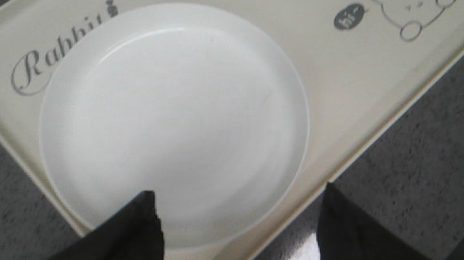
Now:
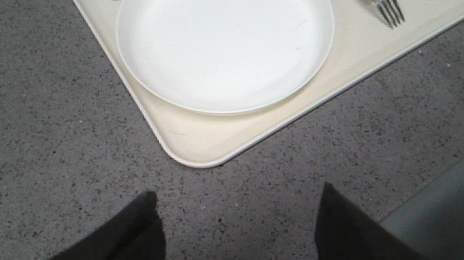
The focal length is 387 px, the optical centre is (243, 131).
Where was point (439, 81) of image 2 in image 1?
[428, 147]
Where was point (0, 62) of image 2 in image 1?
out of view
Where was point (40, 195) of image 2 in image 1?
out of view
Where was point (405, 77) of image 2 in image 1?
[392, 148]
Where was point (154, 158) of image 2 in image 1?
out of view
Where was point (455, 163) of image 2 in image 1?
[457, 249]
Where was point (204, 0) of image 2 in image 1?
[147, 78]
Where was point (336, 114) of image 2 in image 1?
hidden
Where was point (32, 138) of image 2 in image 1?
out of view
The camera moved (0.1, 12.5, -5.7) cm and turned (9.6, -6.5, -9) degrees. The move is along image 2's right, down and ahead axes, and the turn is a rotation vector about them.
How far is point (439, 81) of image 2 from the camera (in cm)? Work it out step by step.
Match in image 1: (428, 147)
Lens distortion: small
Without the rotation = (428, 147) rotated by (-9.6, 6.5, 9) degrees = (481, 252)
Shift in y = 252 − 81 = 171 px
Pixels from centre = 252 − 131 = 121 px
Depth = (focal length × move down − pixels from centre × move ahead) / shift = (387 × 12.5 − 121 × (-5.7)) / 171 = (4837.5 − (-689.7)) / 171 = 5527.2 / 171 = 32.3 cm
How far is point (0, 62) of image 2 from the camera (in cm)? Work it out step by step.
Match in image 1: out of view, so can't triangulate
Estimated depth ≈ 34.2 cm
